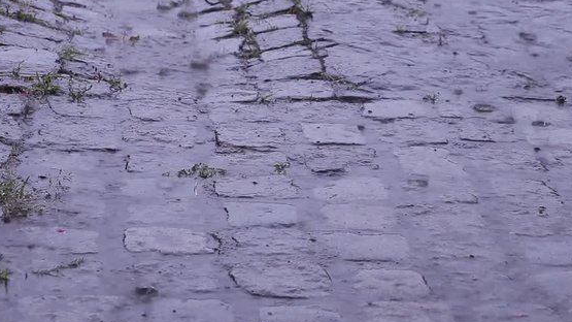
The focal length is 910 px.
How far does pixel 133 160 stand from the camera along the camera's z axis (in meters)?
4.10

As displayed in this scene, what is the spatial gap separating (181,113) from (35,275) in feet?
5.46

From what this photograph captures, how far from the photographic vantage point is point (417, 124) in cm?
461

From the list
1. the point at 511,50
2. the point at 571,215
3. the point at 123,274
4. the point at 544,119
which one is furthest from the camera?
the point at 511,50

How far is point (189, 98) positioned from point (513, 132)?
1689 mm

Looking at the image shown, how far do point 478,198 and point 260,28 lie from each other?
2.38m

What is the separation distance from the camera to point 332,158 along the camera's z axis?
13.8 ft

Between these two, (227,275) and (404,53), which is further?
(404,53)

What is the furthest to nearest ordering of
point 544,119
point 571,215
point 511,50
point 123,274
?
point 511,50 → point 544,119 → point 571,215 → point 123,274

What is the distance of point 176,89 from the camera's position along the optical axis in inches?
195

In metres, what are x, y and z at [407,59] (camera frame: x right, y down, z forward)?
(0.72, -0.60, 5.42)

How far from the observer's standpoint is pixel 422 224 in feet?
12.1

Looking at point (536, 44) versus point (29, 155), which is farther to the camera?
point (536, 44)

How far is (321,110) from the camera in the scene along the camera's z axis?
185 inches

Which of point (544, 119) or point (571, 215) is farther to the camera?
point (544, 119)

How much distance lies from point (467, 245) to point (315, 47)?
2261 millimetres

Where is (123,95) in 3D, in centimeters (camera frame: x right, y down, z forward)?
(-86, -34, 481)

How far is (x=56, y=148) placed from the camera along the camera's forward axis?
4.12 m

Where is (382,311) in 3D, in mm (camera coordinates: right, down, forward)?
(326, 504, 3070)

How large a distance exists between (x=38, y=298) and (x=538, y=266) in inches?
70.9

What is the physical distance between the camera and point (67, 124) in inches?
173

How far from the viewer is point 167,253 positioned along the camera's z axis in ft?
11.0

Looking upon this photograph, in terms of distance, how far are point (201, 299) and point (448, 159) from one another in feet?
5.38
